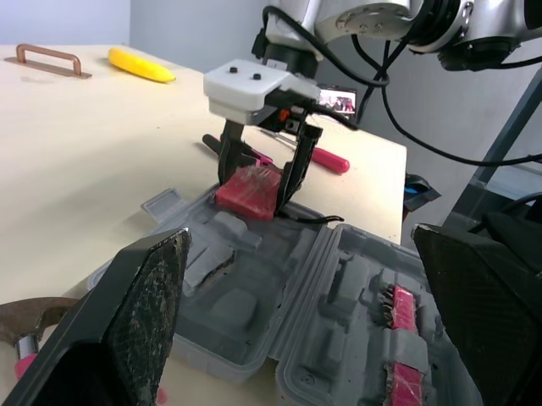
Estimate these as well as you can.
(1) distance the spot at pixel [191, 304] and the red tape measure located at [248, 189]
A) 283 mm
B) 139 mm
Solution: B)
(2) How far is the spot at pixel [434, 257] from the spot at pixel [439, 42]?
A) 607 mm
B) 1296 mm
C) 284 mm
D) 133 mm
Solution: C)
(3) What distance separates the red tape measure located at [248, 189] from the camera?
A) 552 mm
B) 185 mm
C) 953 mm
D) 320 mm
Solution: D)
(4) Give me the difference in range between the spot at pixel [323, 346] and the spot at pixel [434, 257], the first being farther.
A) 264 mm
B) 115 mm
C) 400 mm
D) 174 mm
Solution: B)
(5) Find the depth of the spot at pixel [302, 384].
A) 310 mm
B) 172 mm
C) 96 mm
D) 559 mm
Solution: B)
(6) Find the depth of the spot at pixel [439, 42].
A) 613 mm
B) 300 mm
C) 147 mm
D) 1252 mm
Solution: B)
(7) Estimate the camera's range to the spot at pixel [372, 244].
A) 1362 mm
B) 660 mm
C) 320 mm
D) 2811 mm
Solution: C)
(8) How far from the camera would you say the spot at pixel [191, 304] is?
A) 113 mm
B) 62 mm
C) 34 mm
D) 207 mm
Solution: D)
